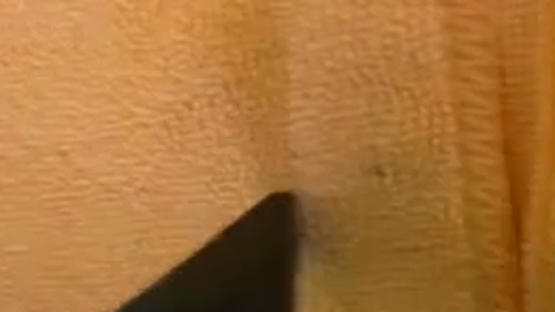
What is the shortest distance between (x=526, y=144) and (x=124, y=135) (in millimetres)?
61

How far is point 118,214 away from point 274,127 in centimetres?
3.1

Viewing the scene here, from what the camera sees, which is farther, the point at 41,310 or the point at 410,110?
the point at 41,310

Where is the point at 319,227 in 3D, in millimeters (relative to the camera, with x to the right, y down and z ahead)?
(6, 10, 102)

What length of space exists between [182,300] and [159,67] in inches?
1.82

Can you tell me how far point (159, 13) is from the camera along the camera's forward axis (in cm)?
10.5

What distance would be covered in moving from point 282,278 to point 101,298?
3.7 cm

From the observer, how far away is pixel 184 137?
10.8cm

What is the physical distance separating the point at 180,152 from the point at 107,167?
0.013 m

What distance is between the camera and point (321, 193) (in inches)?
3.96

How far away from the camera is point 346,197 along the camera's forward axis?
0.099m

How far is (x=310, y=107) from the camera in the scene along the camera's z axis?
0.323 ft

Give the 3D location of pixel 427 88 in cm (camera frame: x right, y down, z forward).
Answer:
(2.0, -0.9, 9.1)

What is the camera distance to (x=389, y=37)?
3.60 inches

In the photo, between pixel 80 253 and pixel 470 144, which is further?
pixel 80 253

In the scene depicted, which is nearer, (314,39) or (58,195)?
(314,39)

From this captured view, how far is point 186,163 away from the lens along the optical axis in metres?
0.109

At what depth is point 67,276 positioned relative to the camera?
0.121 m

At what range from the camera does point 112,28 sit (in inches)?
4.27

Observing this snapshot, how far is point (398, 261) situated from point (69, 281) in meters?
0.057

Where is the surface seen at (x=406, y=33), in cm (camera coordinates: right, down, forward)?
(1.7, -1.6, 9.0)
